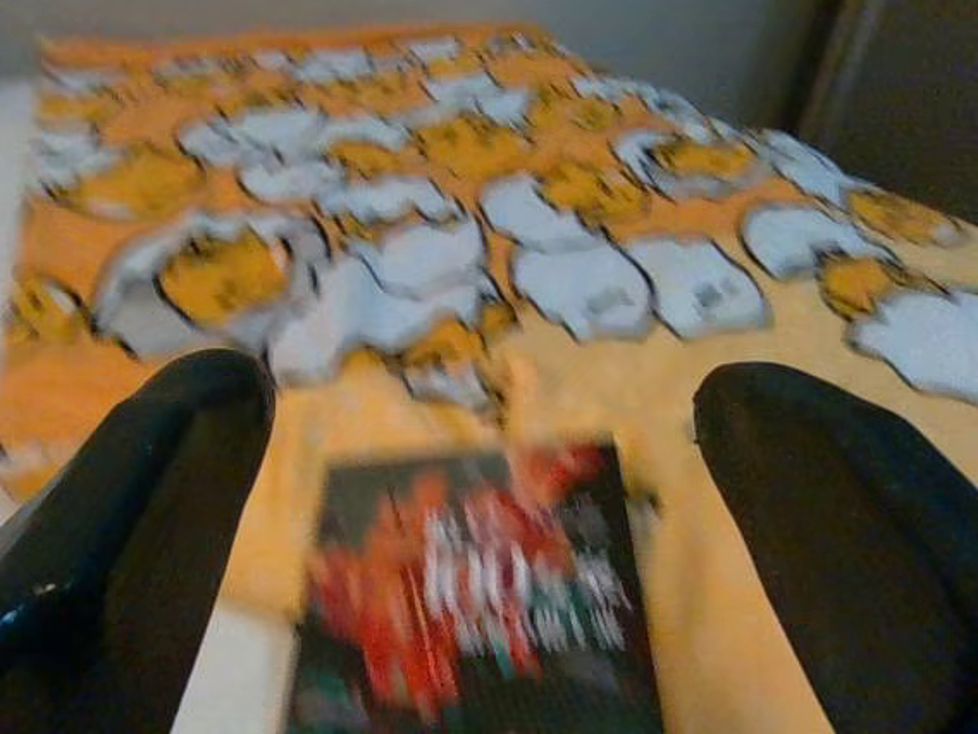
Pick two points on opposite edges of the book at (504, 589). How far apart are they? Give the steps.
Real size ≈ 13.6 cm
Endpoints: (309, 589), (639, 589)
Size in the image = 639 - 309 = 330 px
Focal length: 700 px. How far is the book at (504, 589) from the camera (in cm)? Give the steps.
Depth = focal length · real size / size in the image = 700 · 13.6 / 330 = 28.8 cm
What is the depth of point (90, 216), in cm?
60.8
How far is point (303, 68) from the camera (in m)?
0.958
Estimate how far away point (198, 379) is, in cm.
8.4
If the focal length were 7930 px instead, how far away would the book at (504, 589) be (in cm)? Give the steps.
Depth = focal length · real size / size in the image = 7930 · 13.6 / 330 = 326.8 cm
